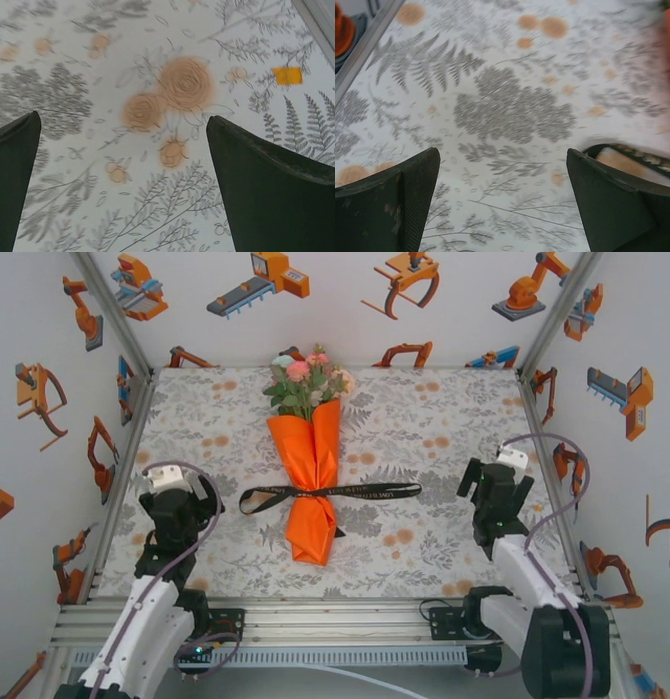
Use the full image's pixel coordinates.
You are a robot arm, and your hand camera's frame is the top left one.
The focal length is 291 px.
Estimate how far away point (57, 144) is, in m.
0.223
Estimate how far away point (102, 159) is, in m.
0.221
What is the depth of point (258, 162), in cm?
9.3
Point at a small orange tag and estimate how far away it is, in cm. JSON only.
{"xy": [287, 75], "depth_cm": 24.1}
